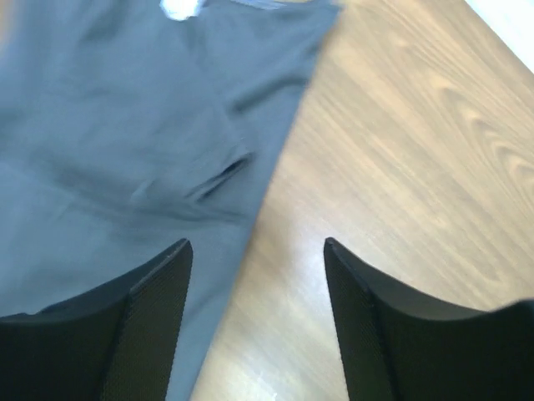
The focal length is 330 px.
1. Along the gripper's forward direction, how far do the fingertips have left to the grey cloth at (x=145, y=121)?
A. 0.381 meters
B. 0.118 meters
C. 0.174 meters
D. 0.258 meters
B
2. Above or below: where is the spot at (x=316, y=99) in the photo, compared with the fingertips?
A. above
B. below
A
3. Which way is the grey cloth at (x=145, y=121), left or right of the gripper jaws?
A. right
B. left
B
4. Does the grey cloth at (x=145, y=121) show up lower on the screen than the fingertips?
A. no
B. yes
A
